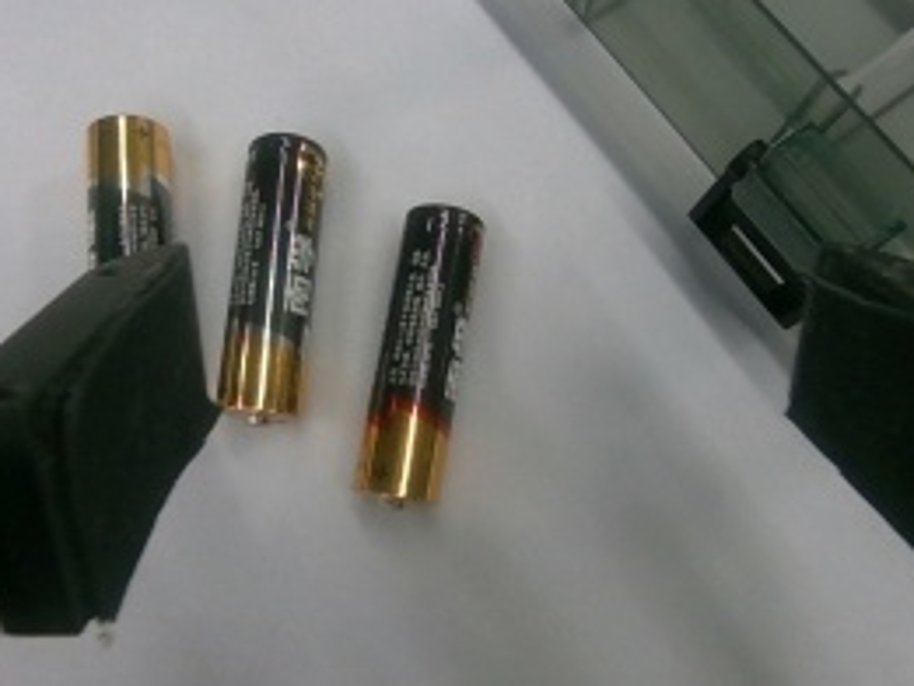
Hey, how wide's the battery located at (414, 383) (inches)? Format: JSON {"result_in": 0.5}
